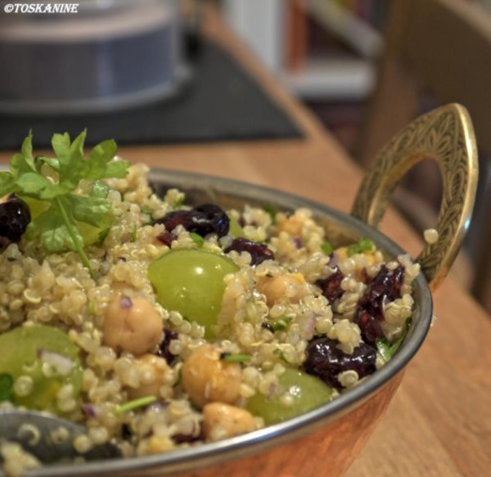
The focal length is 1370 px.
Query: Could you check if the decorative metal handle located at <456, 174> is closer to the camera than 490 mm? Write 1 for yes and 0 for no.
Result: 1
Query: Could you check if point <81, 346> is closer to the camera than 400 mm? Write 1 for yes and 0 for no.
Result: 1
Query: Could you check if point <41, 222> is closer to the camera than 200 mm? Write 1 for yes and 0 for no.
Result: 0
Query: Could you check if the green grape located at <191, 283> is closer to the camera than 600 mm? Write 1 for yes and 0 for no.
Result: 1
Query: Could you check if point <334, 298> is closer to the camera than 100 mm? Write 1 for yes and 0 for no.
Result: 0
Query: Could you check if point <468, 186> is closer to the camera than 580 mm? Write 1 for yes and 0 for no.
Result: 1
